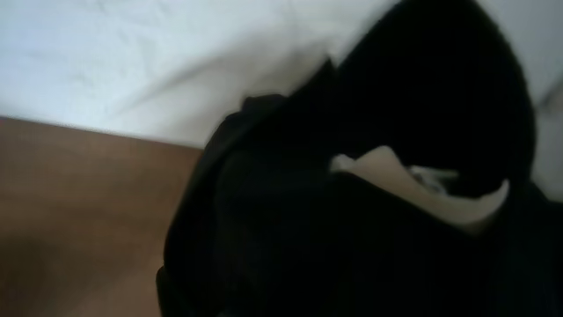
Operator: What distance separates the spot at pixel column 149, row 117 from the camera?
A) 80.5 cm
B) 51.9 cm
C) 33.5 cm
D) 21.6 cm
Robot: C
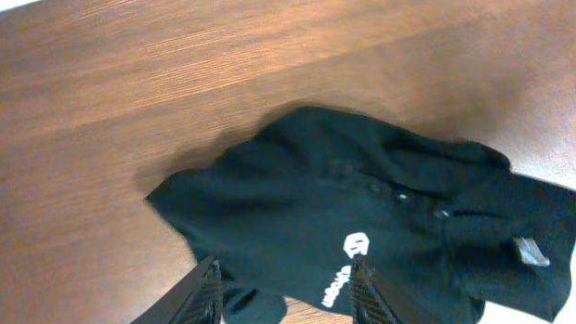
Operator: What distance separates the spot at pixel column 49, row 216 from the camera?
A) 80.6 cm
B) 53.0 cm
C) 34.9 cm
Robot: C
